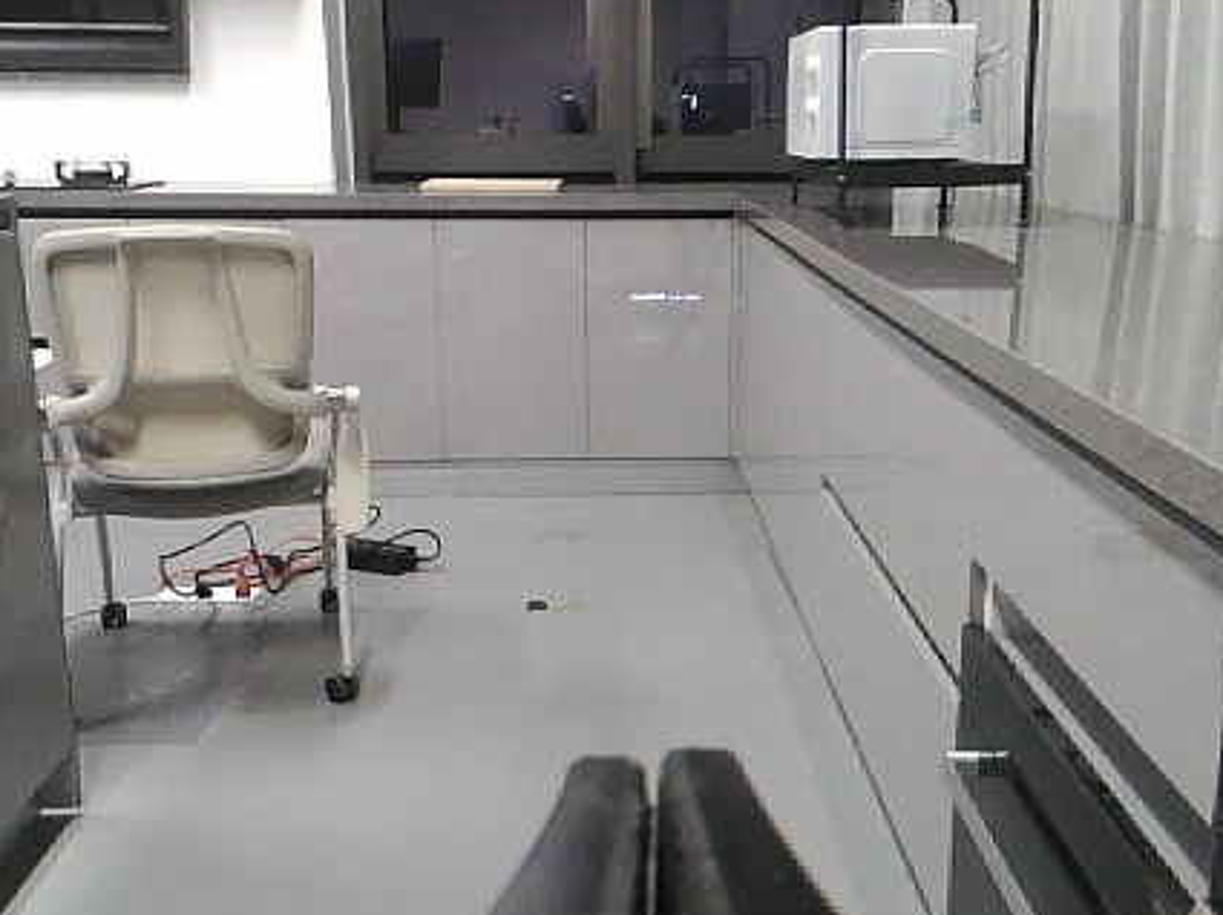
After flipping this image so left swaps with right, is the white microwave at (907,79) on the left or right?

left

If you counted objects on each side of the photo's vertical midline, which side's count, left or right, would leave out the white microwave at (907,79)?

left

